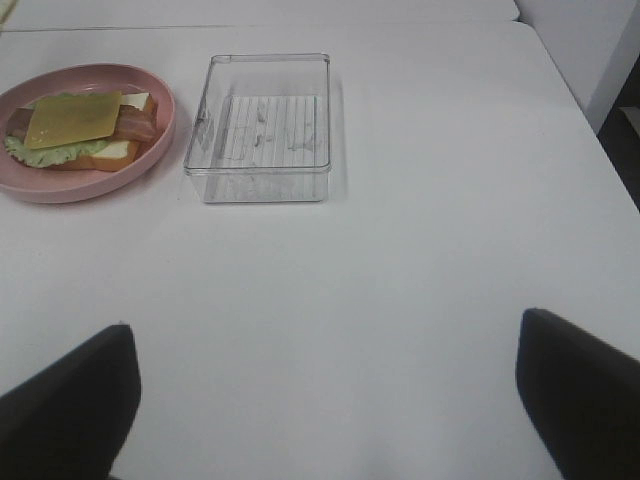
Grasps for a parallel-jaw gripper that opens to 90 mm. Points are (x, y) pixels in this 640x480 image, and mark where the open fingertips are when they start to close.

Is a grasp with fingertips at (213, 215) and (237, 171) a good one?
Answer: Yes

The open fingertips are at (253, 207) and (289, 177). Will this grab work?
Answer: No

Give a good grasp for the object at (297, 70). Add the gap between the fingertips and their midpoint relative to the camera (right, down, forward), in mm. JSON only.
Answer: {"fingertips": [[193, 105], [228, 106]], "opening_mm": 39, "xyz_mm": [-118, -125, 543]}

